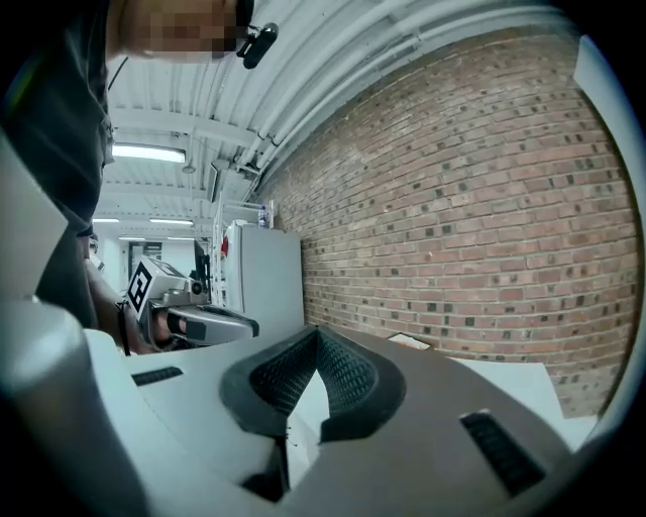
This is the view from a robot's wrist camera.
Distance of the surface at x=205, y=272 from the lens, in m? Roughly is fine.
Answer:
Estimated at 2.46 m.
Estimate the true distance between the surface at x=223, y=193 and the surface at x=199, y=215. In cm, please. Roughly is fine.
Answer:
Roughly 347 cm.
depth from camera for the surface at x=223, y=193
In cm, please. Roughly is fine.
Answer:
The depth is 141 cm.
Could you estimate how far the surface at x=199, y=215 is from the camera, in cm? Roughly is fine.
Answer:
Its depth is about 374 cm.
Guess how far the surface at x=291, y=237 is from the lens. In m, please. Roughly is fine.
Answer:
Close to 1.24 m.
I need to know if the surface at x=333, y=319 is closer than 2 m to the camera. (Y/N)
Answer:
Y
